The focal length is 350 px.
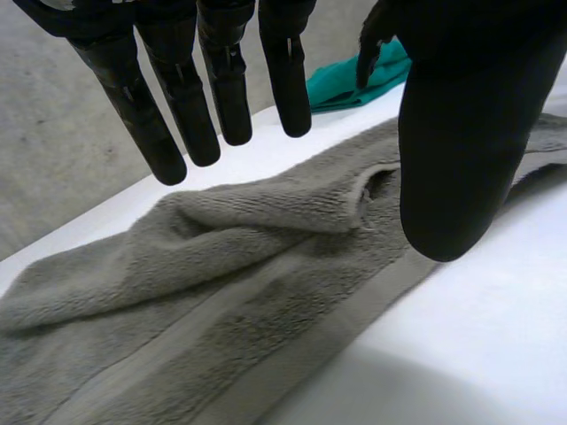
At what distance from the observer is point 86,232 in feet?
1.675

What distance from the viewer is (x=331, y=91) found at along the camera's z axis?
0.568 metres

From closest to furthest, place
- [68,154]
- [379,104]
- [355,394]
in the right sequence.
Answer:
[355,394] < [379,104] < [68,154]

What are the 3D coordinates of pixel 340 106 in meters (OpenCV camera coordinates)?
(0.095, -0.185, 0.589)

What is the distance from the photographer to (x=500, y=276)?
7.09 inches

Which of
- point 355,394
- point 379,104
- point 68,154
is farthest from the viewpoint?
point 68,154

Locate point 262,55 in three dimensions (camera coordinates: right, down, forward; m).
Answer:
(-0.058, -0.433, 0.934)

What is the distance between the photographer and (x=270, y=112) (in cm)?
85.8

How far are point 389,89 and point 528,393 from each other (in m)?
0.535

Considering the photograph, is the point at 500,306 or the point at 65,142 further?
the point at 65,142

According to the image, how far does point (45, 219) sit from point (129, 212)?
201 millimetres

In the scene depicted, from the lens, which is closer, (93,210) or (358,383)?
(358,383)

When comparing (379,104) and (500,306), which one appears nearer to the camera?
(500,306)

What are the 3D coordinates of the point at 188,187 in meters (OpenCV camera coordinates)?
(-0.143, -0.042, 0.517)

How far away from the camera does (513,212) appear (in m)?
0.218

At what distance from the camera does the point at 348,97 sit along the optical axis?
0.571m

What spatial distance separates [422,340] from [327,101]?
50.5cm

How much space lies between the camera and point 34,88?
0.576m

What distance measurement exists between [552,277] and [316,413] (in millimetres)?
134

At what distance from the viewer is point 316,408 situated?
156 mm

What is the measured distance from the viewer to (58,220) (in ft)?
2.011

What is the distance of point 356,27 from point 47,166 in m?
1.112

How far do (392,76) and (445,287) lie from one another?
0.477 meters
